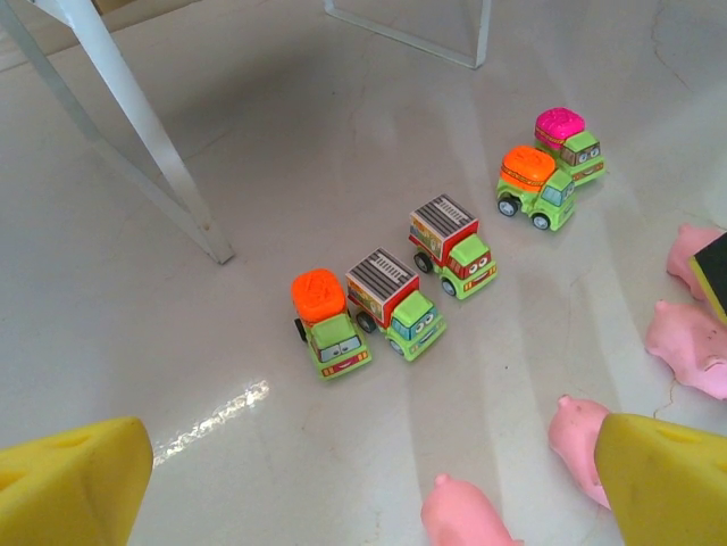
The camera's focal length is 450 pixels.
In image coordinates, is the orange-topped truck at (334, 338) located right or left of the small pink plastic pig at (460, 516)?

left

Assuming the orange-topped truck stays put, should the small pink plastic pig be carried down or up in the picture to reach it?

up

